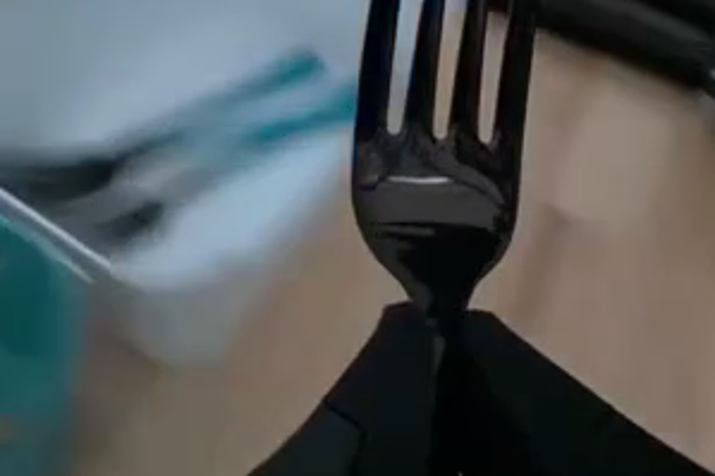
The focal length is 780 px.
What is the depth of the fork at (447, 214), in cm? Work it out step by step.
Actual size ≈ 2.2 cm
Edge pixels: (352, 205), (514, 222)
Apparent size = √((514 − 352)² + (222 − 205)²) = 163 px
Depth = focal length × actual size / apparent size = 780 × 2.2 / 163 = 10.5 cm
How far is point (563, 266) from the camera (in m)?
0.35
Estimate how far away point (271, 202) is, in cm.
34.0
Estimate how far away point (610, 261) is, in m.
0.35
